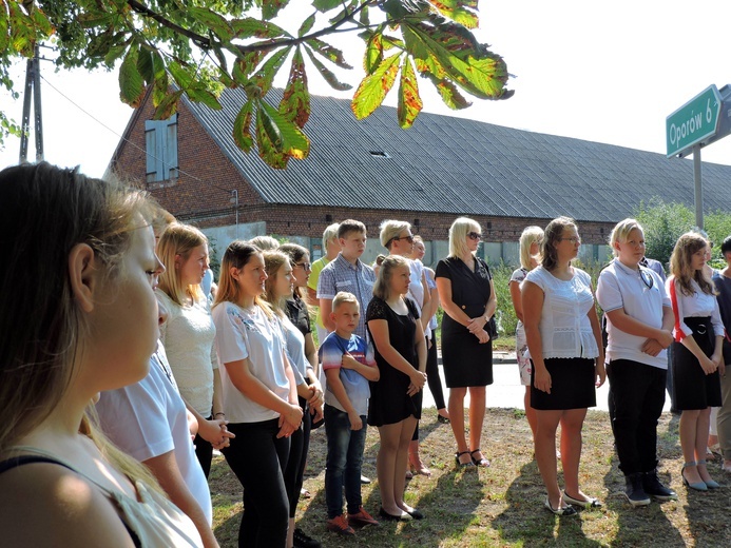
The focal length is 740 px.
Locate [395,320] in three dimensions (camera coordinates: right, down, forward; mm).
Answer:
(219, 348, 5449)

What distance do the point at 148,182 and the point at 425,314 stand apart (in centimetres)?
2530

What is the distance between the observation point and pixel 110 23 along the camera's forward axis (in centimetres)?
247

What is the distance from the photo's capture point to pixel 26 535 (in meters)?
0.89

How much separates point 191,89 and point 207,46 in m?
0.16

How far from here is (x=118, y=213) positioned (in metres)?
1.19

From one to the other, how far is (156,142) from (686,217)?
20.3 metres

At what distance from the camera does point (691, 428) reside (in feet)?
19.8

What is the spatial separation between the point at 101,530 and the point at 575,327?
191 inches

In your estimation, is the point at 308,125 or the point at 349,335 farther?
the point at 308,125

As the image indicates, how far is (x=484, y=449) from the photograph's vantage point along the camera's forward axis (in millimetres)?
7406

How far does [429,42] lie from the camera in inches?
72.4

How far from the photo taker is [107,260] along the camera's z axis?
1122 mm

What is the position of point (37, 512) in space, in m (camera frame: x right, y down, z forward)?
(-0.40, 0.29, 0.91)

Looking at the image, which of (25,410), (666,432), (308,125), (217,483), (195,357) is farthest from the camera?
(308,125)

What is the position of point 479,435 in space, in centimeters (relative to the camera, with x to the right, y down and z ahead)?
(106, 150, 683)

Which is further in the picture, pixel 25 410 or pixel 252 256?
pixel 252 256

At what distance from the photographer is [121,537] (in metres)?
0.98

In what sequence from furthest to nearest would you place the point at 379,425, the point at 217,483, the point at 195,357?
1. the point at 217,483
2. the point at 379,425
3. the point at 195,357

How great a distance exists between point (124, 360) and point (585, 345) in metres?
4.76

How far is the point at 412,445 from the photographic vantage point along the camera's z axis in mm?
6574

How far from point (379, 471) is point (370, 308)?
3.90ft
